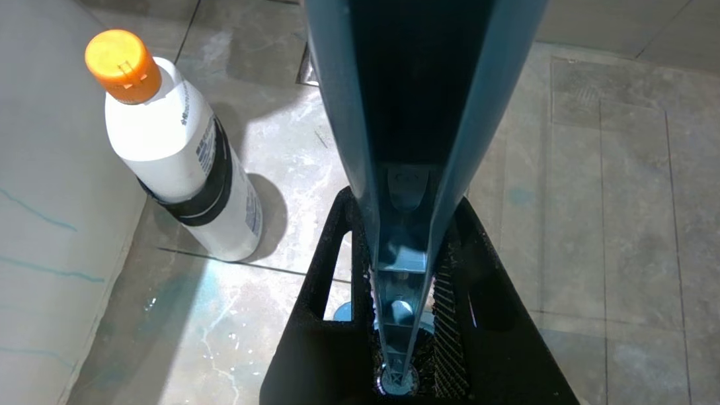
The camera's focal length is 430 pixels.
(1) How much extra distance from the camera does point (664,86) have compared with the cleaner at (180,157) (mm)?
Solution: Approx. 294 millimetres.
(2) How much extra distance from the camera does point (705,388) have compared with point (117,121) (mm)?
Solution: Approx. 172 millimetres.
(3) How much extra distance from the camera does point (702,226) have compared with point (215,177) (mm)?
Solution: Approx. 173 millimetres.
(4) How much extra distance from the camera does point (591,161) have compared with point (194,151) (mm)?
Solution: Approx. 237 millimetres.
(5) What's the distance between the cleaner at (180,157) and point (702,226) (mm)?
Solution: Approx. 555 millimetres.
